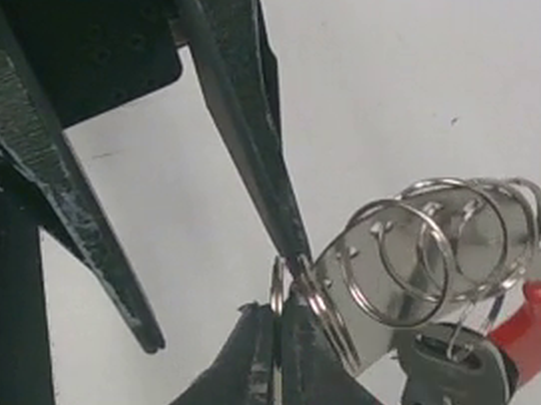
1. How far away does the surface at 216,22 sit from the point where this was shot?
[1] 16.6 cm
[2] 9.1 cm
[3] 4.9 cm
[1]
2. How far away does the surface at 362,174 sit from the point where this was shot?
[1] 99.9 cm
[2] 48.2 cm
[2]
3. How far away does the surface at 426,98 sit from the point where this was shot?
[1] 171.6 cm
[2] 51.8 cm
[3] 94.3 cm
[2]
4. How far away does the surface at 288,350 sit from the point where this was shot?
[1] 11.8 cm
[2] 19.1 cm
[1]
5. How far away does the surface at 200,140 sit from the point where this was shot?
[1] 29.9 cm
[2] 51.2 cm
[2]
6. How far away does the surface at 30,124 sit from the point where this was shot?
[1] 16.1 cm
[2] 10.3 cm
[1]
